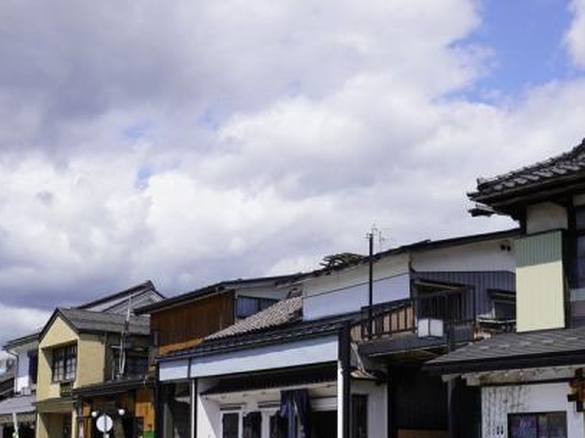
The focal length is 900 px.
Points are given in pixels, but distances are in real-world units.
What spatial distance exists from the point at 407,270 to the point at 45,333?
25.4m

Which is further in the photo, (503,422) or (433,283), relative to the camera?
(433,283)

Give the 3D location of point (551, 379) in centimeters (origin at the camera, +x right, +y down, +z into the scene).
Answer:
(543, 338, 1845)

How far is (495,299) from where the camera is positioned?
26833 mm

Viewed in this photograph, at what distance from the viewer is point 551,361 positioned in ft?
56.2

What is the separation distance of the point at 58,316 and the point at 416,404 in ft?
86.2

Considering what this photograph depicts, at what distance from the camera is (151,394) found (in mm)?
36475

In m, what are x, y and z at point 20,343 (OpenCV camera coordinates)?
(-16.76, 7.80, 55.80)

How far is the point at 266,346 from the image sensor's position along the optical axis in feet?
91.0

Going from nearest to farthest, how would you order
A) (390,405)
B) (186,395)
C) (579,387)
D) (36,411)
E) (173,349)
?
(579,387)
(390,405)
(186,395)
(173,349)
(36,411)

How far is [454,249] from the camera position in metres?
28.3

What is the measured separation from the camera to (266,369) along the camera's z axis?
1083 inches

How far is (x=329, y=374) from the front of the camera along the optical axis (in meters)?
25.3

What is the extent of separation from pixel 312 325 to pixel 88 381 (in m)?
19.2

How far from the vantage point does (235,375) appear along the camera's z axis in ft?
95.3

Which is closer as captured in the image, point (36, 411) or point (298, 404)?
point (298, 404)

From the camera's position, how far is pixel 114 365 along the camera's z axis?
4441cm

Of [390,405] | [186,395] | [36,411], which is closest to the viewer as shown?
[390,405]

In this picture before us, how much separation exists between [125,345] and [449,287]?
22.3m

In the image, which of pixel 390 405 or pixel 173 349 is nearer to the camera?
pixel 390 405

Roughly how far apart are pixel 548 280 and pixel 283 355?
9.54 m

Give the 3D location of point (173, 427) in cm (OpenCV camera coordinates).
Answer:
(-443, 777, 3308)

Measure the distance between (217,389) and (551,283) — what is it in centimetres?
1438
